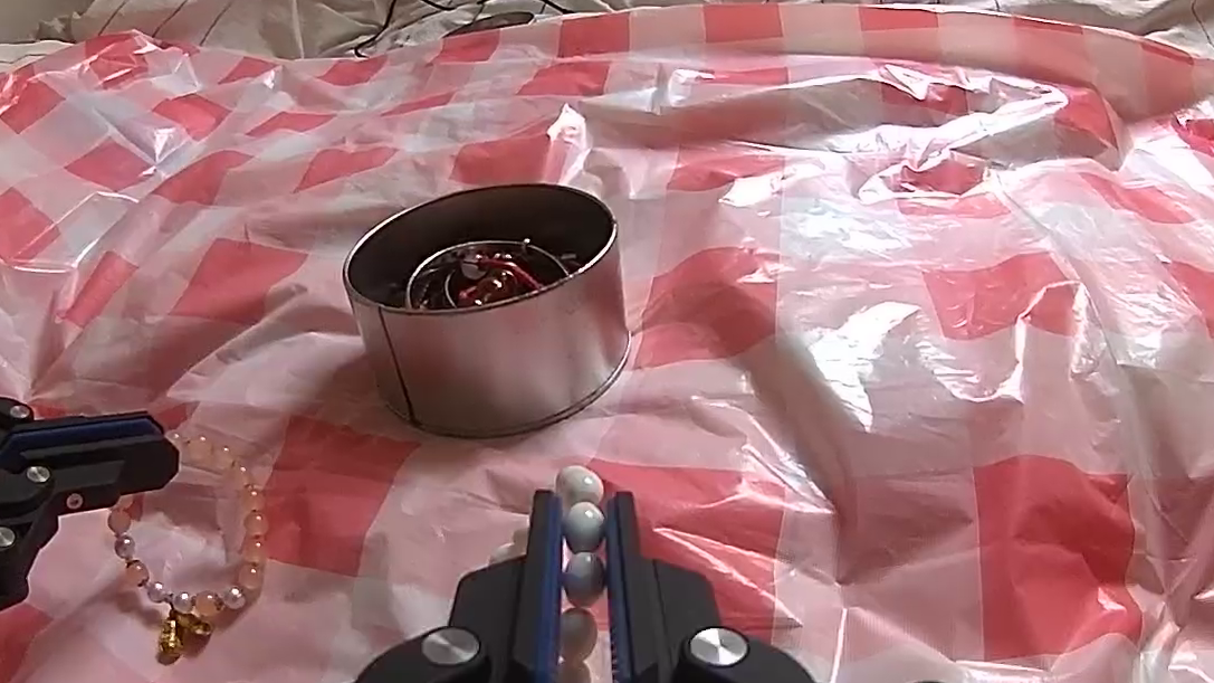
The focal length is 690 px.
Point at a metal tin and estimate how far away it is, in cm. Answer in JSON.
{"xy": [515, 367], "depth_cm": 21.7}
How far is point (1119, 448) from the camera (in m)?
0.157
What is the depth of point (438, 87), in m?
0.485
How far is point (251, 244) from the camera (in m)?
0.319
